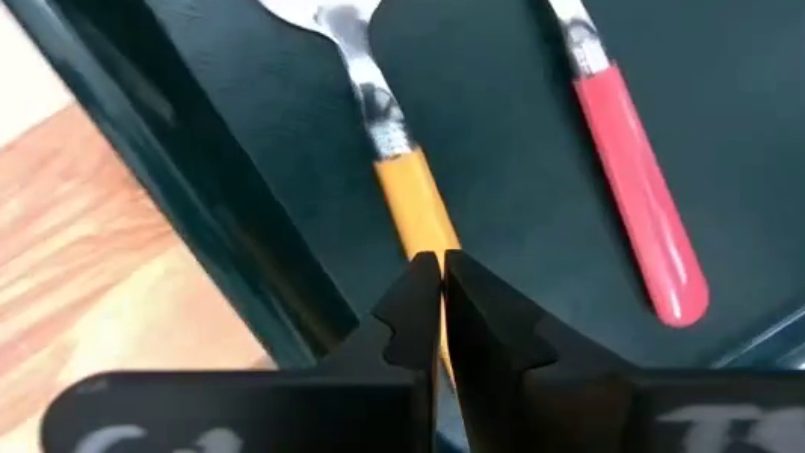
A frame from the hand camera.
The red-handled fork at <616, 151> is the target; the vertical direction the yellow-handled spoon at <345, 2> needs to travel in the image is down.
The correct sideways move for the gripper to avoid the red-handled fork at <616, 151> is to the left.
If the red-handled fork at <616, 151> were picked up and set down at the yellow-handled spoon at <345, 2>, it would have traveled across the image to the left.
